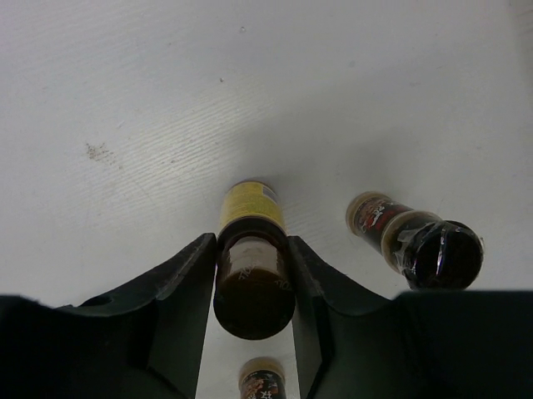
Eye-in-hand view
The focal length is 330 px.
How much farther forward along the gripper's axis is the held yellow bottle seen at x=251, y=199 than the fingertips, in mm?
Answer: 38 mm
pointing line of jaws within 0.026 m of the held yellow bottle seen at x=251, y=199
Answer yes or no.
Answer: yes
